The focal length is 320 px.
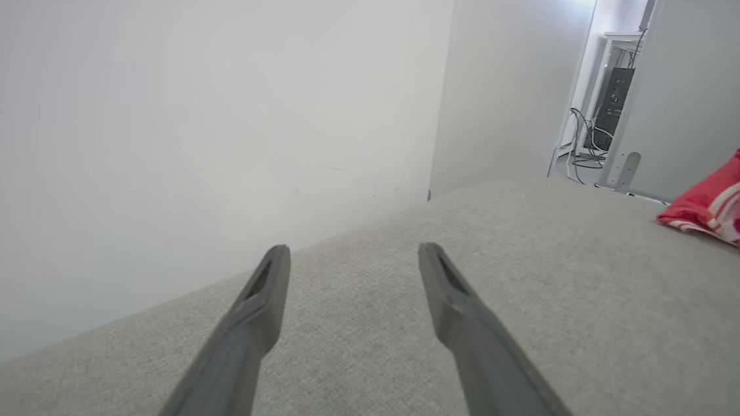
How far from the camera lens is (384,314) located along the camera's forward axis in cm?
21.9

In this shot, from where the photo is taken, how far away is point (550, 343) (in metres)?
0.197

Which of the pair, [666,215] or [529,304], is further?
[666,215]

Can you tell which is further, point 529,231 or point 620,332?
point 529,231

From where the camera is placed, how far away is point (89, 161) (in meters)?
0.269

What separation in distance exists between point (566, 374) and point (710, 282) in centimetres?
20.2

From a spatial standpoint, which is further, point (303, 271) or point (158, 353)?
point (303, 271)

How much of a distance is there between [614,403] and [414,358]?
0.101 m

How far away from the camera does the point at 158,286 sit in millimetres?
348

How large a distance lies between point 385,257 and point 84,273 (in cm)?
28.4

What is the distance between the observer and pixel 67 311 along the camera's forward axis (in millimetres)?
287

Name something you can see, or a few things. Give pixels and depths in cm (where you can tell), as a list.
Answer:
- plain white wall [166, 142]: 31.3 cm
- table [594, 320]: 21.8 cm
- garment [725, 200]

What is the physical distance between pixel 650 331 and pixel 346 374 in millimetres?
197

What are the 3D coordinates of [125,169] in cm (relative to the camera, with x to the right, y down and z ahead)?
(-23.1, -3.7, 29.3)

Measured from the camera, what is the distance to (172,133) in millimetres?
313

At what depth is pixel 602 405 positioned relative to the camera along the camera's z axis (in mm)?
162

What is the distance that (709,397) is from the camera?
0.167m

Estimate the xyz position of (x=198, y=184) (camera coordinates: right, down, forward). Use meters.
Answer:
(-0.188, -0.026, 0.348)
